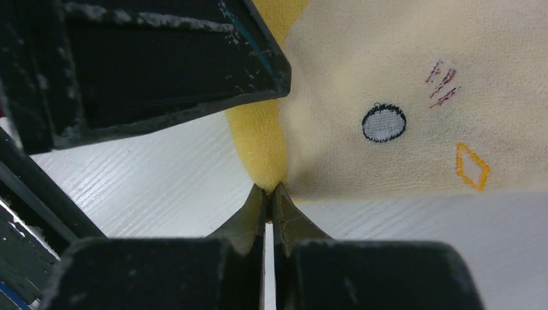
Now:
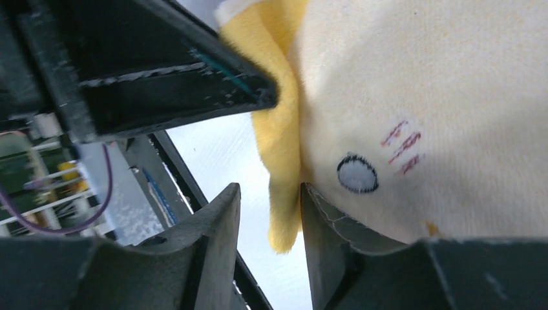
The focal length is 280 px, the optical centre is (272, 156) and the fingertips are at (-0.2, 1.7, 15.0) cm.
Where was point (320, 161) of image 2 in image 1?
[337, 122]
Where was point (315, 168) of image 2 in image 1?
[329, 130]
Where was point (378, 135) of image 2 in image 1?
[421, 76]
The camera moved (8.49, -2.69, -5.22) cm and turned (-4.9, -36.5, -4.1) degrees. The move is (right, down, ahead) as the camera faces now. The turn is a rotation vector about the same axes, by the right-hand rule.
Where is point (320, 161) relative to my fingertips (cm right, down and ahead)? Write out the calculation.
Same point in image 1: (337, 122)
Lens distortion: small
Without the rotation = (337, 122) rotated by (4.9, 36.5, 4.1) degrees = (611, 89)
Shift in x = 611 - 320 = 291 px
Pixels from centre = 611 - 272 = 339 px
Depth = (focal length * move right - pixels from centre * move ahead) / shift = (280 * 8.49 - 339 * (-5.22)) / 291 = (2377.2 - (-1769.58)) / 291 = 4146.78 / 291 = 14.3 cm
Right of the camera = (x - centre x) * depth / focal length = (320 - 272) * 14.3 / 280 = 2.5 cm
Down from the camera = (y - centre y) * depth / focal length = (161 - 156) * 14.3 / 280 = 0.3 cm
Offset = (right, down, depth) - fingertips = (2.5, 0.3, 14.3) - (-0.2, 1.7, 15.0) = (2.7, -1.4, -0.7) cm
If I closed now, would that point be between the fingertips? maybe
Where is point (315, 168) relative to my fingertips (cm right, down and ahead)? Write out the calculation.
Same point in image 1: (329, 130)
Lens distortion: small
Without the rotation = (329, 130) rotated by (4.9, 36.5, 4.1) degrees = (591, 101)
Shift in x = 591 - 315 = 276 px
Pixels from centre = 591 - 272 = 319 px
Depth = (focal length * move right - pixels from centre * move ahead) / shift = (280 * 8.49 - 319 * (-5.22)) / 276 = (2377.2 - (-1665.18)) / 276 = 4042.38 / 276 = 14.6 cm
Right of the camera = (x - centre x) * depth / focal length = (315 - 272) * 14.6 / 280 = 2.2 cm
Down from the camera = (y - centre y) * depth / focal length = (168 - 156) * 14.6 / 280 = 0.6 cm
Offset = (right, down, depth) - fingertips = (2.2, 0.6, 14.6) - (-0.2, 1.7, 15.0) = (2.4, -1.1, -0.4) cm
If I closed now, would that point be between the fingertips? maybe
